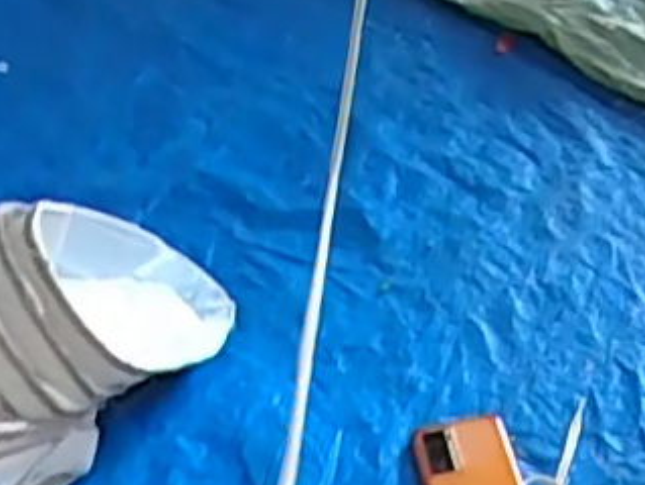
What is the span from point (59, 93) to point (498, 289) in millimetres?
567

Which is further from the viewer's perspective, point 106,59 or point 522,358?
point 106,59

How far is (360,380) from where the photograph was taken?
3.258 feet

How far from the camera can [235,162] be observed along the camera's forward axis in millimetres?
1207

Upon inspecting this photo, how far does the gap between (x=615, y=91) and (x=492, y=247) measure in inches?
10.79

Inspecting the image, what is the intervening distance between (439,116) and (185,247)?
1.058 feet

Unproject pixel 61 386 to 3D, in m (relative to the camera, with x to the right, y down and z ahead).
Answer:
(-0.188, 0.105, 0.862)

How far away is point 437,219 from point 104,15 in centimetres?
57.5

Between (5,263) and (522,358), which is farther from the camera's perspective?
(522,358)

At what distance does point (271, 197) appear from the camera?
1.165 meters

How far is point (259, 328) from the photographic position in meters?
1.035

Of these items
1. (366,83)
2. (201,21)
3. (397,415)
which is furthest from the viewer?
(201,21)

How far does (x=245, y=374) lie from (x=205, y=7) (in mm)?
609

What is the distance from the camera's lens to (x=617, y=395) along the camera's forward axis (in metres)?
0.961

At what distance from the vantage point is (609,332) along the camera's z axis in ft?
3.338

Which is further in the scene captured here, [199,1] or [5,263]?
[199,1]

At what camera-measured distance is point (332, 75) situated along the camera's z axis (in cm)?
127.9

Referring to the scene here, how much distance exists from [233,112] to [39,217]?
39.7cm

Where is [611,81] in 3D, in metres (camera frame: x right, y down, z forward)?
(0.321, -0.179, 1.246)

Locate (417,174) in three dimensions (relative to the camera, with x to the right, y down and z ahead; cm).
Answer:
(9.8, -7.0, 117.3)

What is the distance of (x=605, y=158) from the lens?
1.185 m

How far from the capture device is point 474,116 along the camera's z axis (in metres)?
1.247

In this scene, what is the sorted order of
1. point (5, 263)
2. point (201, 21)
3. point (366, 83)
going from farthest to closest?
point (201, 21) > point (366, 83) > point (5, 263)
